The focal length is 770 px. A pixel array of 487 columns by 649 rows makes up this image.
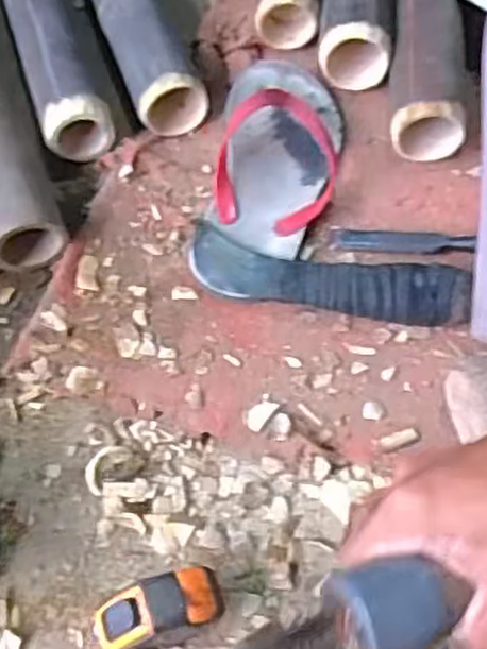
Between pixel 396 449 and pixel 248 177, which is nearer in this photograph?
pixel 396 449

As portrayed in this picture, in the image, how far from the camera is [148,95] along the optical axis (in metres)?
0.611

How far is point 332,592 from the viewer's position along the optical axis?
0.323m

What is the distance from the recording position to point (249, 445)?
516mm

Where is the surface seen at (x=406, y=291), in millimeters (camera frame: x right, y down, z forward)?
(113, -23, 538)

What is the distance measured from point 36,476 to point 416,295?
284 millimetres

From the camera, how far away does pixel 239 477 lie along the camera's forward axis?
50.9cm

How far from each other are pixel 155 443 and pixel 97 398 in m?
0.053

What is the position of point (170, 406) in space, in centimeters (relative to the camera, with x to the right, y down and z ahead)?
(-5.0, 5.6, 52.9)

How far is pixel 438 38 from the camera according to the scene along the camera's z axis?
612mm

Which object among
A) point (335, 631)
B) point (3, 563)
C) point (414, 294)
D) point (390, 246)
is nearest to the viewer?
point (335, 631)

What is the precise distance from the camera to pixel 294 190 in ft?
1.990

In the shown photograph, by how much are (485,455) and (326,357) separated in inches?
8.73

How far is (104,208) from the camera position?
598 millimetres

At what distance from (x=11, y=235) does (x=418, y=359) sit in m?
0.301

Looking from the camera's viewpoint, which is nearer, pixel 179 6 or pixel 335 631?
pixel 335 631

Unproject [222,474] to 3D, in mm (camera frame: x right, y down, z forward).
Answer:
(-14, 98, 510)

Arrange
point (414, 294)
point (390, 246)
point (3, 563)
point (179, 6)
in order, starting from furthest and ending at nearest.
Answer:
point (179, 6) > point (390, 246) > point (414, 294) > point (3, 563)

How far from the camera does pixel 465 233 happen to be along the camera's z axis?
602mm

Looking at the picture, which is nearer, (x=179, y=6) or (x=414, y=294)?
(x=414, y=294)

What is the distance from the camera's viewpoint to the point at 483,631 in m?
0.311

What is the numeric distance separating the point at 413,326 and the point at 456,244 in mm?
78

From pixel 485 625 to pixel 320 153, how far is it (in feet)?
1.325
